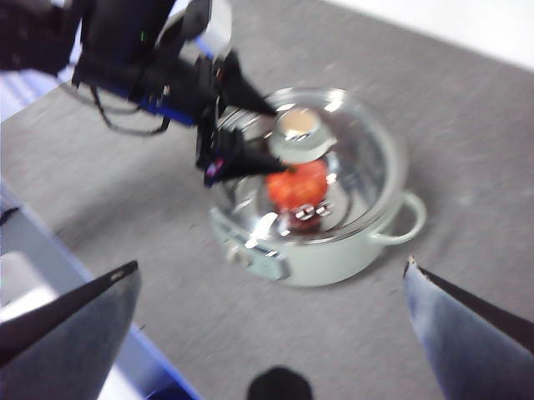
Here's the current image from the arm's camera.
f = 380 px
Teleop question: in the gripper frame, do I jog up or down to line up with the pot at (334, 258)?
down
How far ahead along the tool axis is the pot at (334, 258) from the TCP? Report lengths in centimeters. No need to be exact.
24cm
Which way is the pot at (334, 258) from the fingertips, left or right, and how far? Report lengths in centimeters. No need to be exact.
right by 7cm
